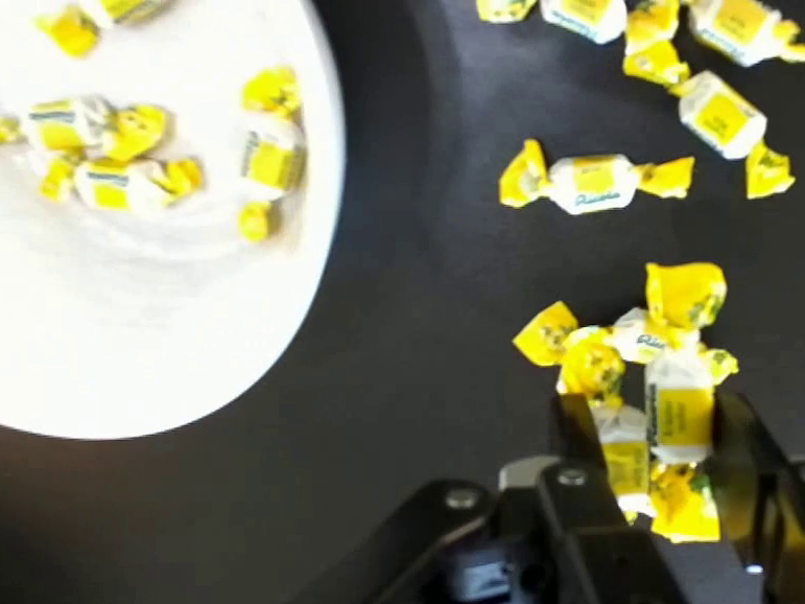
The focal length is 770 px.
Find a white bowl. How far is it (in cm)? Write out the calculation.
Location: (83, 322)
Endpoints: (94, 52), (94, 438)
Apparent span = 438 − 52 = 386 px
Real span ≈ 11.8 cm
Distance = focal length × real span ÷ apparent span = 770 × 11.8 ÷ 386 = 23.5 cm
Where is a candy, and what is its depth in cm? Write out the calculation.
Location: (589, 184)
Endpoints: (504, 172), (686, 192)
Apparent span = √((686 − 504)² + (192 − 172)²) = 183 px
Real span ≈ 5.5 cm
Distance = focal length × real span ÷ apparent span = 770 × 5.5 ÷ 183 = 23.1 cm
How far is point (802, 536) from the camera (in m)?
0.112
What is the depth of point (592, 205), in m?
0.230
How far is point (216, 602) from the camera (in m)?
0.339
